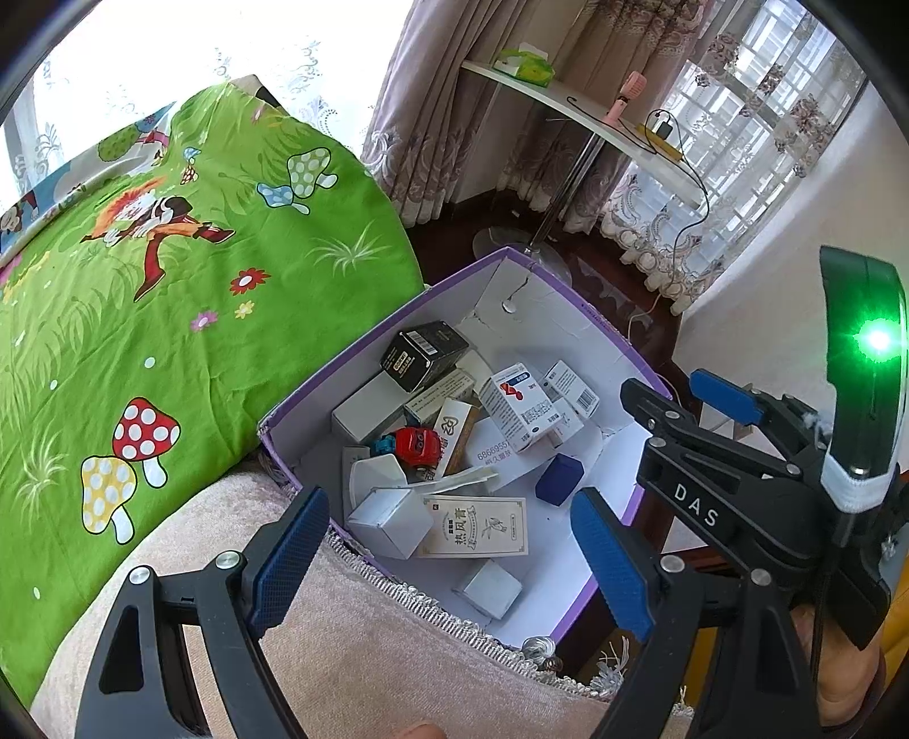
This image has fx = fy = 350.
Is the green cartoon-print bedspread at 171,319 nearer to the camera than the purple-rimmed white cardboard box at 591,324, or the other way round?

green cartoon-print bedspread

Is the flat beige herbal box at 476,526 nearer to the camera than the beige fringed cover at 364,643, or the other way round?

beige fringed cover

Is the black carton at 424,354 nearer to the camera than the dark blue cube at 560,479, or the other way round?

black carton

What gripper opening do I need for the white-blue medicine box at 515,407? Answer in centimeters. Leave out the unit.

5.4

